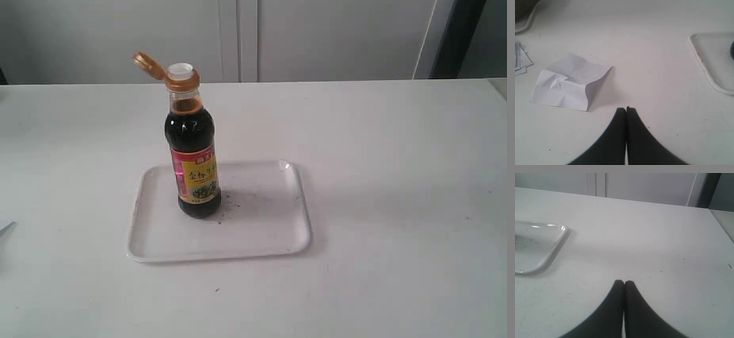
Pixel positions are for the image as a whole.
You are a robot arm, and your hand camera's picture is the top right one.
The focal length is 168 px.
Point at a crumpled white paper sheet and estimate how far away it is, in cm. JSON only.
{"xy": [570, 81], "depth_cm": 29.4}
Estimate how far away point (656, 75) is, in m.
0.34
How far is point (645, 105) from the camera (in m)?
0.28
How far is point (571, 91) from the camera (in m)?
0.29
